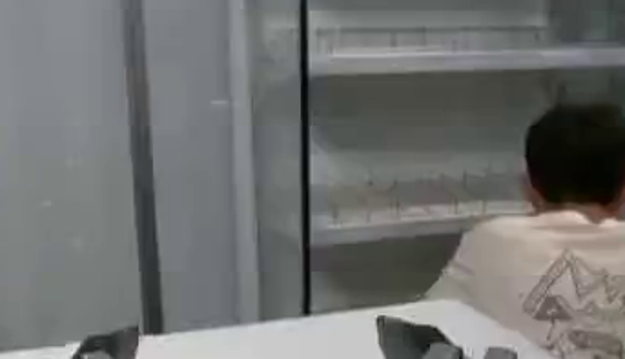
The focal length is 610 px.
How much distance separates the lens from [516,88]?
1872mm

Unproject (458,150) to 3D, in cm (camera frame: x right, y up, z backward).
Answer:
(42.1, 8.3, -183.4)

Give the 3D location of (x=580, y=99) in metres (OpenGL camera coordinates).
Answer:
(0.791, 0.235, -1.900)

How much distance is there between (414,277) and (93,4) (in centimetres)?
123.6

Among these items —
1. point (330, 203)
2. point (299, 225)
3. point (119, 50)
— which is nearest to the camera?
point (299, 225)

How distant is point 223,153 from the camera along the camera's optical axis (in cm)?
189.9

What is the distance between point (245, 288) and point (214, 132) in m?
0.507

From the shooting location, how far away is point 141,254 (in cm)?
185.4

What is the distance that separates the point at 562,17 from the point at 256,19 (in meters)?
0.953

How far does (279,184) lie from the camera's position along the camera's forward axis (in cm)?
139.8

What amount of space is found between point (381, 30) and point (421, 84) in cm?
19.3

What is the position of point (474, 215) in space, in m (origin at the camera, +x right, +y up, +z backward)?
(0.363, -0.084, -1.412)

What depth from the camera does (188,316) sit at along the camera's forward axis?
1.925 metres

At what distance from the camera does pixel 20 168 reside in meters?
1.716

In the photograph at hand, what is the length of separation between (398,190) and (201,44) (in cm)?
74.2

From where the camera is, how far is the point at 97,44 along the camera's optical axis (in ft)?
5.750

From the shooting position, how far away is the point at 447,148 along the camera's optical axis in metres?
1.820

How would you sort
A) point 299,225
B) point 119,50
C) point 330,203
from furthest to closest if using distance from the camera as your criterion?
point 119,50
point 330,203
point 299,225

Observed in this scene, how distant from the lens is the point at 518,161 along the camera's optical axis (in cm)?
190.3

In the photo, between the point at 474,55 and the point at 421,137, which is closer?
the point at 474,55

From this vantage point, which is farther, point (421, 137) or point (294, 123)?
point (421, 137)

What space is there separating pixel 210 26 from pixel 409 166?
73.1 centimetres

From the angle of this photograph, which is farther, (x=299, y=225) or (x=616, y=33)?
(x=616, y=33)
